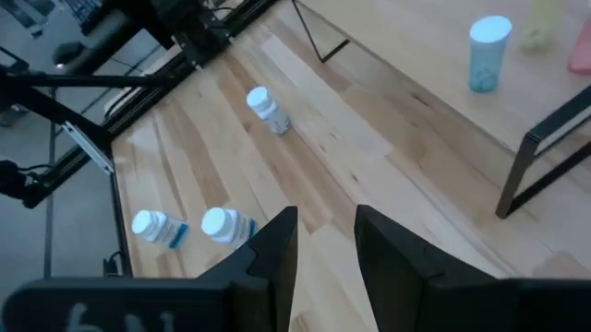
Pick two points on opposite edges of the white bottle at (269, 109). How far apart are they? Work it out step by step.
Actual size: about 9.1 cm
Edge pixels: (251, 90), (287, 129)
Size in pixels = sqrt((287 - 251)^2 + (129 - 90)^2) = 53 px
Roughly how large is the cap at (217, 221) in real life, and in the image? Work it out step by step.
Actual size: about 4.0 cm
Edge pixels: (217, 207), (217, 236)
Size in pixels = 236 - 207 = 29 px
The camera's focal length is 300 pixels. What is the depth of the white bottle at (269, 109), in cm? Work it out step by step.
Distance from the camera = focal length * actual size / size in pixels = 300 * 9.1 / 53 = 51.5 cm
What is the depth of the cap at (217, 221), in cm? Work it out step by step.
Distance from the camera = focal length * actual size / size in pixels = 300 * 4.0 / 29 = 41.4 cm
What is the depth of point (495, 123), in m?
0.249
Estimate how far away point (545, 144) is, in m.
0.212
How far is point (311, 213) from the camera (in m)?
0.447
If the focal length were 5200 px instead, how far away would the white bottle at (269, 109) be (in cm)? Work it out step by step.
Distance from the camera = focal length * actual size / size in pixels = 5200 * 9.1 / 53 = 892.8 cm
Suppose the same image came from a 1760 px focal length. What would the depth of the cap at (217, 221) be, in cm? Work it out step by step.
Distance from the camera = focal length * actual size / size in pixels = 1760 * 4.0 / 29 = 242.8 cm
